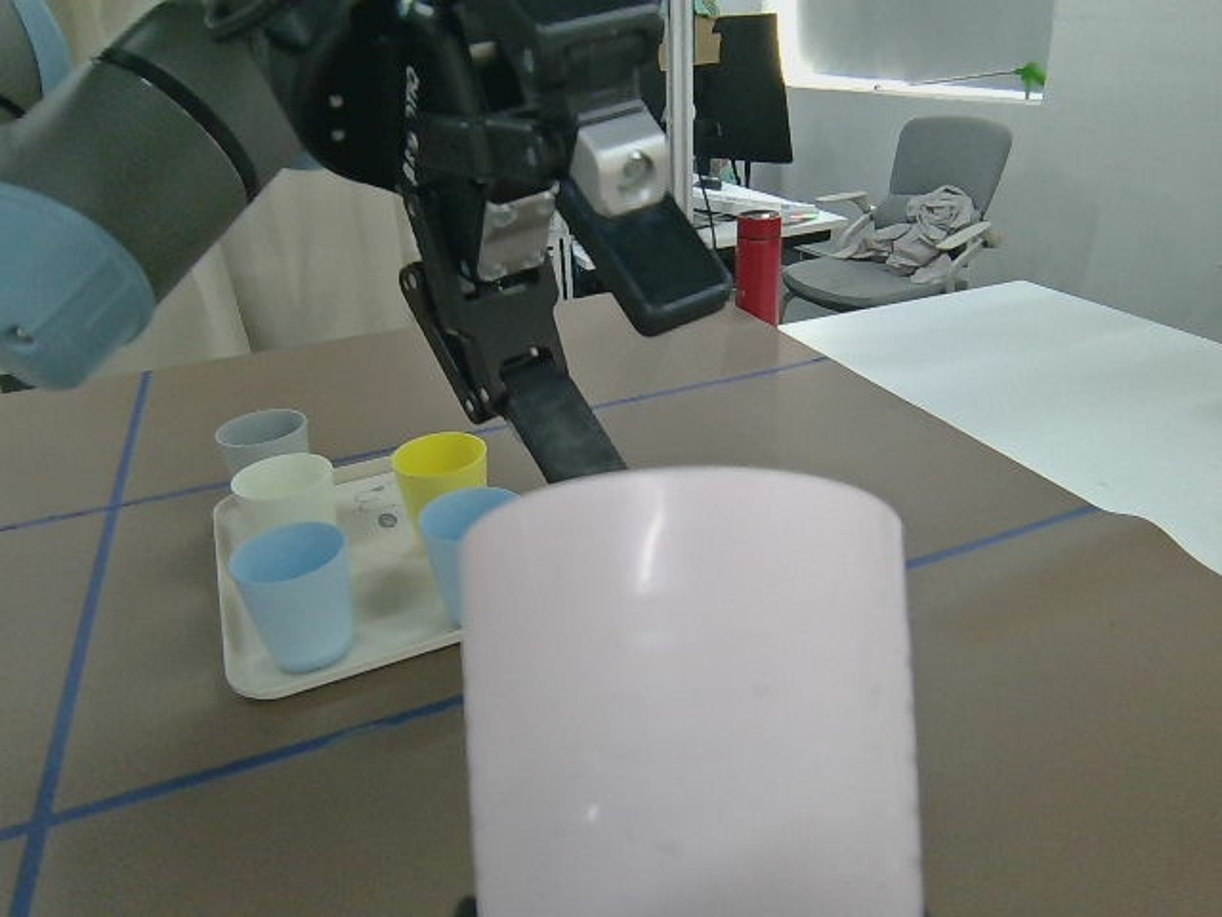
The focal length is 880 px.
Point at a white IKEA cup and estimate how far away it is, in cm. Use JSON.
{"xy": [690, 669], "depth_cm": 12.1}
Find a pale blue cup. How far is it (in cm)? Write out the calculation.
Position in the image: (298, 616)
Edge pixels: (275, 527), (335, 661)
Apparent size = sqrt((335 - 275)**2 + (661 - 527)**2) = 147 px
True size ~ 10.3 cm
Distance from the camera = focal length * true size / apparent size = 880 * 10.3 / 147 = 61.7 cm
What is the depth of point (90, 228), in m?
0.262
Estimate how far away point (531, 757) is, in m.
0.128
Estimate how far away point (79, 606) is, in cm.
70.1
